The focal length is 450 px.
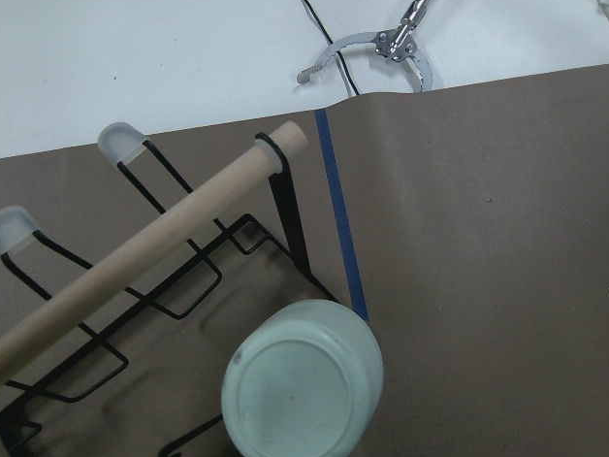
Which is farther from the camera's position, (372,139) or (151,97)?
(151,97)

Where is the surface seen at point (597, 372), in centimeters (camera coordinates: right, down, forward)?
(20.4, 10.0, 31.1)

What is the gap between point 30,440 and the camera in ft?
1.019

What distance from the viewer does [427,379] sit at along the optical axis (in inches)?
12.43

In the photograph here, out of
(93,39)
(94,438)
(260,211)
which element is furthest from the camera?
(93,39)

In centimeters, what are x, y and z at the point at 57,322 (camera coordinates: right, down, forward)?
(-8.6, 3.3, 15.7)

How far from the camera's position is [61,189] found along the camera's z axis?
39.3cm

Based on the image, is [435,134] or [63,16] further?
[63,16]

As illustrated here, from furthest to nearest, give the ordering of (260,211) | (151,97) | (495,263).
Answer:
(151,97) > (260,211) > (495,263)

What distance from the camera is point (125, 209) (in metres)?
0.382

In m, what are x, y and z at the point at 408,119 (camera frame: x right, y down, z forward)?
(0.092, -0.096, 0.400)

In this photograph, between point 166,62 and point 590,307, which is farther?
point 166,62

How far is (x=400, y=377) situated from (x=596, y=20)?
541 mm

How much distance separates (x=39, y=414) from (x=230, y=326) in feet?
0.480

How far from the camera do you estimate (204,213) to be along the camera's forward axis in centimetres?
17.3

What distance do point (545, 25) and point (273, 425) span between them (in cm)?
61.1

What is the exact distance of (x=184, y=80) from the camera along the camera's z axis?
0.572 m

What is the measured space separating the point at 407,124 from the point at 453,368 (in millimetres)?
207

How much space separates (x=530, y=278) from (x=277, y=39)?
43.0cm

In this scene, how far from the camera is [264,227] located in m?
0.362

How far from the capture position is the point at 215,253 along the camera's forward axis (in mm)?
360

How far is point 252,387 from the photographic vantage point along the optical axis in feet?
0.571

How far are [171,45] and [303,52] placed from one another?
0.176 meters
